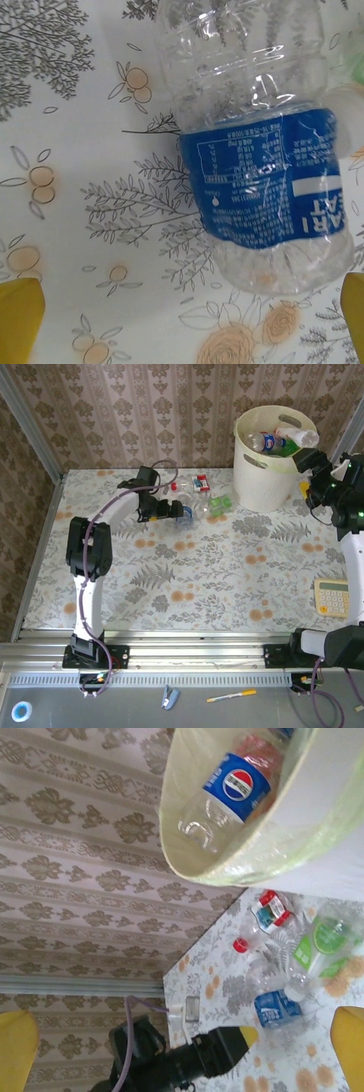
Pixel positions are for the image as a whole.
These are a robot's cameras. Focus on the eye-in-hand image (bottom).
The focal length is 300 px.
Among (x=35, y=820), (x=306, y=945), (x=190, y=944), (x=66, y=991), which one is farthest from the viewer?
(x=66, y=991)

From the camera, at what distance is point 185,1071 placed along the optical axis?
455 mm

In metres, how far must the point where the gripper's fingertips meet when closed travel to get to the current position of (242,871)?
0.152

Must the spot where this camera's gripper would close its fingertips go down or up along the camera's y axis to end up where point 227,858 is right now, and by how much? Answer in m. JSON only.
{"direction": "up", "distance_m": 0.073}

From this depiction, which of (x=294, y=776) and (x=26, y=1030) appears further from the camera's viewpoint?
(x=294, y=776)

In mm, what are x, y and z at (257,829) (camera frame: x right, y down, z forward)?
(49, -51, 189)

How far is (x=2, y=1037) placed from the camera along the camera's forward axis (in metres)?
0.076

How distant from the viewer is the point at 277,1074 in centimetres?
52.6

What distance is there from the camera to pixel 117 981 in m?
1.005

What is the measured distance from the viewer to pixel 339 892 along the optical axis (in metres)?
0.303

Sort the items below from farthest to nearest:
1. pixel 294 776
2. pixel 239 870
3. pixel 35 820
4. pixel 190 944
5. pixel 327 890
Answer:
pixel 190 944
pixel 35 820
pixel 327 890
pixel 239 870
pixel 294 776

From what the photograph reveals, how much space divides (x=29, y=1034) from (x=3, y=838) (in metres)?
0.500

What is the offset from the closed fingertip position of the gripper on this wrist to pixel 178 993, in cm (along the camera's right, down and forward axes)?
(-1.2, 22.2, 82.4)

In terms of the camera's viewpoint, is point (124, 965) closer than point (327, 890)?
No

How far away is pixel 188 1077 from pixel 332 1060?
8.58 inches

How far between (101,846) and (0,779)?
180 mm

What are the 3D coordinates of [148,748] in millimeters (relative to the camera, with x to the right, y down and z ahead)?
(-47, -224, 406)

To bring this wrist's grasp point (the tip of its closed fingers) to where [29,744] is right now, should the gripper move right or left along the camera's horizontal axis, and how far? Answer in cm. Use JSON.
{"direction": "left", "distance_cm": 20.0}

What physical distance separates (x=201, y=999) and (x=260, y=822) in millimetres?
674

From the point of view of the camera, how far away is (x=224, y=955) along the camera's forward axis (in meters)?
0.723

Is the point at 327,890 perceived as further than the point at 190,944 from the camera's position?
No

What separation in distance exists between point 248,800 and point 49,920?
0.568 meters

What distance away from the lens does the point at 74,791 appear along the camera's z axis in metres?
0.443

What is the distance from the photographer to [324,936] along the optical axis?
1.359 feet

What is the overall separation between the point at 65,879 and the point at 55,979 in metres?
0.466

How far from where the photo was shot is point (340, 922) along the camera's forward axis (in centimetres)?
40.3

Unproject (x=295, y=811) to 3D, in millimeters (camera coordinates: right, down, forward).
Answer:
(71, -62, 184)
